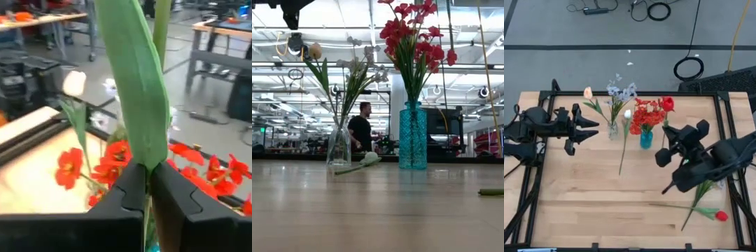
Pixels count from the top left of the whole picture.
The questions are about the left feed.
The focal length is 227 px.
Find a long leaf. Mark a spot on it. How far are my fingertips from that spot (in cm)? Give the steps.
Where the fingertips would meet: pixel (151, 166), depth ≈ 10.9 cm
Long leaf: pixel (134, 84), depth ≈ 8.8 cm
Ahead = object depth - fingertip depth = 8.8 - 10.9 = -2.1 cm
Right of the fingertips ≈ -0.8 cm
Down from the fingertips ≈ -3.5 cm
Straight-line distance = √(ahead² + right² + down²) = √((-2.1)² + (-0.8)² + (-3.5)²) = 4.2 cm
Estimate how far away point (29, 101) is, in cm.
229.3
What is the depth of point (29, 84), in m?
2.25
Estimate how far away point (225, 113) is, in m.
2.78
